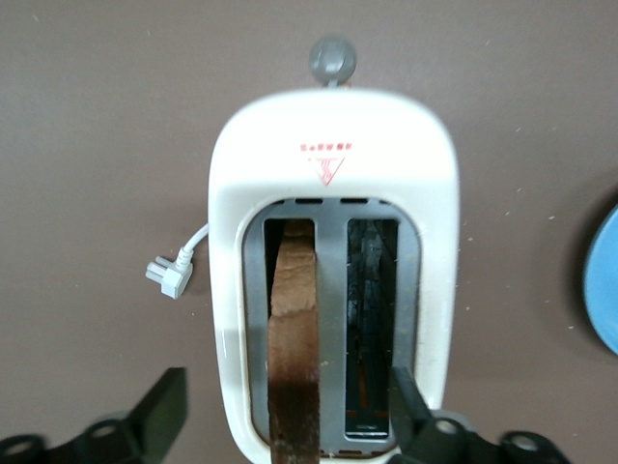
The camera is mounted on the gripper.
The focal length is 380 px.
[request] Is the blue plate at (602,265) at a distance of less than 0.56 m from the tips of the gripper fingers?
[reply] Yes.
